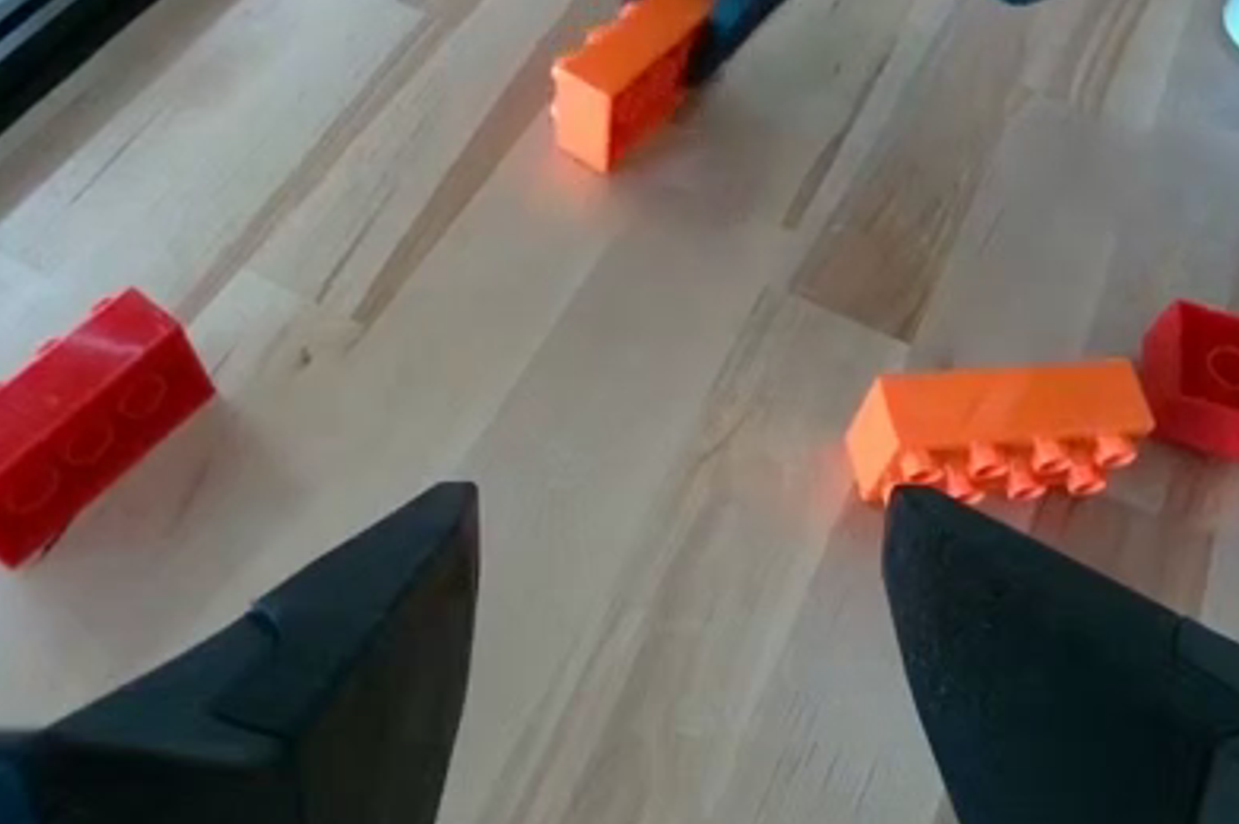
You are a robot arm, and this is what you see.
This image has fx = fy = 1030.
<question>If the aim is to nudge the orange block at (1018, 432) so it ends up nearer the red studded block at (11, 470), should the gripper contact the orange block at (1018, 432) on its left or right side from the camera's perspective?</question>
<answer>right</answer>
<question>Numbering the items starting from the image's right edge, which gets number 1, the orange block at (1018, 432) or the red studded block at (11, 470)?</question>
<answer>the orange block</answer>
